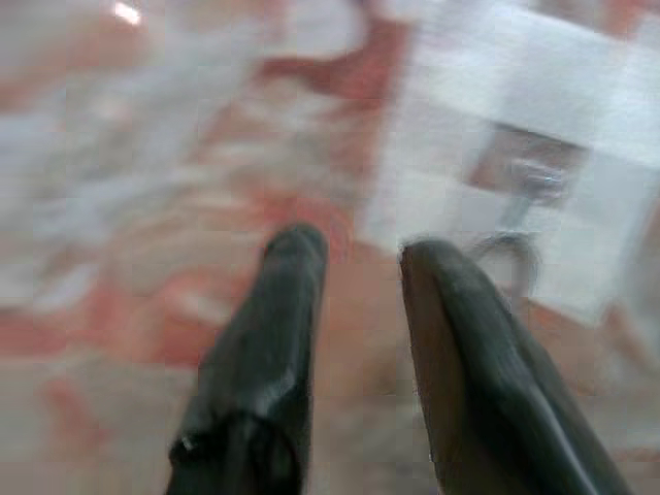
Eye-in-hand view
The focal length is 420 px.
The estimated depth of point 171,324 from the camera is 0.175m.
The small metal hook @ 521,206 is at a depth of 0.155m.
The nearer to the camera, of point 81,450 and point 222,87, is point 222,87.
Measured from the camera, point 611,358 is 0.178m away.
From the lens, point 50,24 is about 0.138m away.
